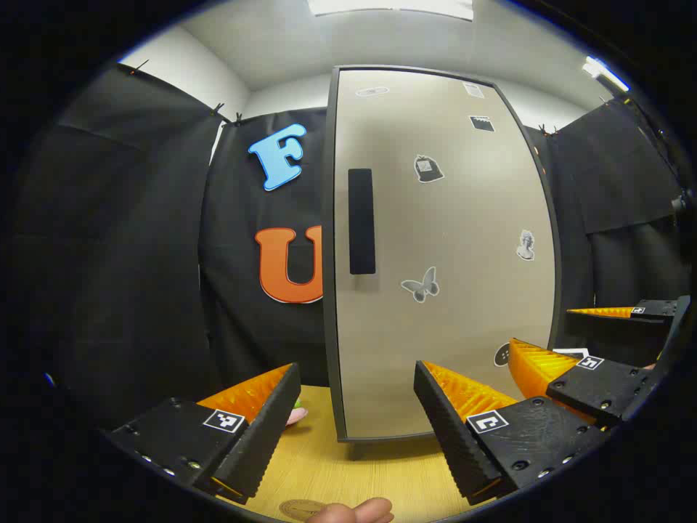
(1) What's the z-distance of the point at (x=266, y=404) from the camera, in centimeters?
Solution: approx. 8.5 cm
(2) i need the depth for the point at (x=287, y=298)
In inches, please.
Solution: approx. 34.4 in
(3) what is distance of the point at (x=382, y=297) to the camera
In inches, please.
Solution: approx. 11.5 in
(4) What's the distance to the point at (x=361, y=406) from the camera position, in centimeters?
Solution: approx. 28.2 cm
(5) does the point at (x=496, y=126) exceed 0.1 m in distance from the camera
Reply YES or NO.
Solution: YES
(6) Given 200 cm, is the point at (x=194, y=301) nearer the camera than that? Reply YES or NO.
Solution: YES
